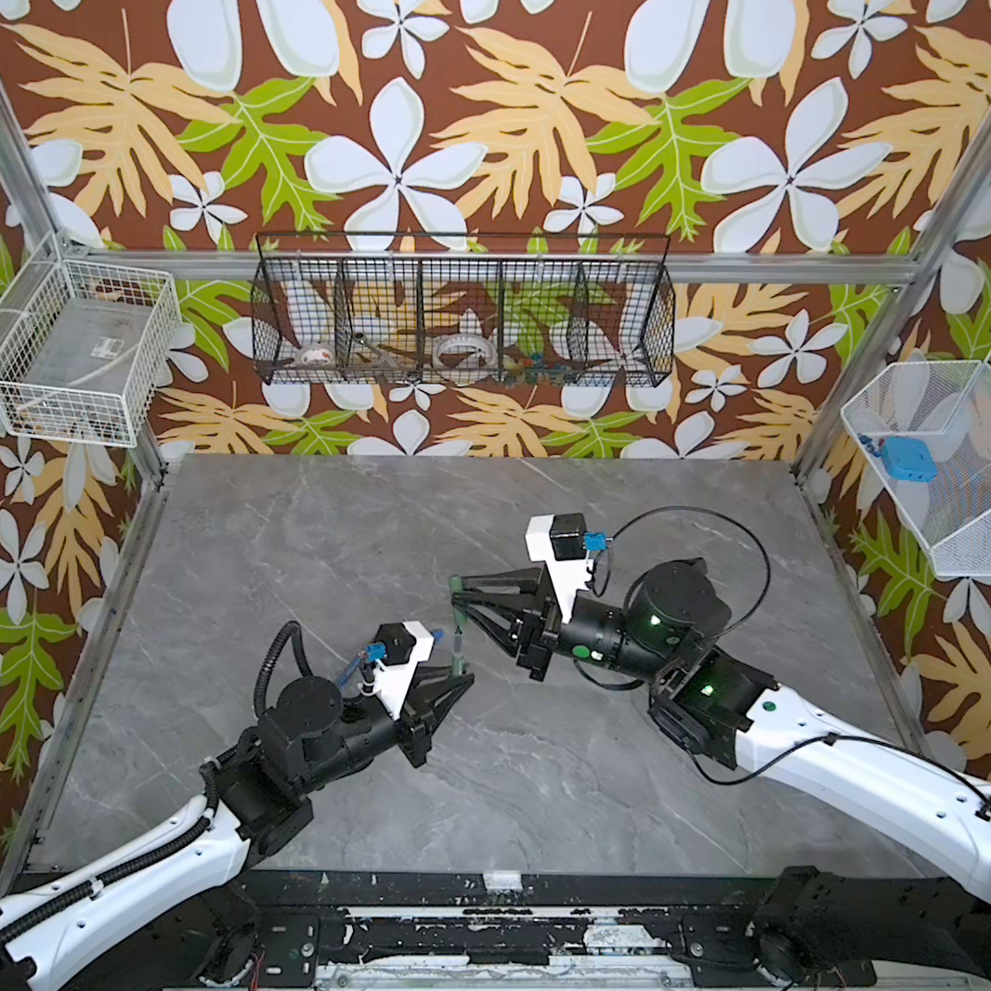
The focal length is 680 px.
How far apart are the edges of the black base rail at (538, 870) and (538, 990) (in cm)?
12.1
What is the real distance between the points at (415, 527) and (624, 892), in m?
0.612
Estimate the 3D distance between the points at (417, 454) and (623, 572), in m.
0.739
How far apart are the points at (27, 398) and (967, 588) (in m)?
1.176
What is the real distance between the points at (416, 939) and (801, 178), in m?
1.043
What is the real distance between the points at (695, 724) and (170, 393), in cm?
97.4
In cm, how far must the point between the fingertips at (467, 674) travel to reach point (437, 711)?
5.1
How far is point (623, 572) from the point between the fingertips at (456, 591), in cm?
15.9
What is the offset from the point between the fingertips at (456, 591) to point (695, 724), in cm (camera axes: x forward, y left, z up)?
-8.6, -19.4, -10.3
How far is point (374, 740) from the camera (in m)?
0.657
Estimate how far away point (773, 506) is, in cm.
117.8
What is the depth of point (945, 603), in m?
0.912
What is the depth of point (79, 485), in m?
1.035
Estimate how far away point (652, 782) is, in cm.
87.6
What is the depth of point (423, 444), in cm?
124.3
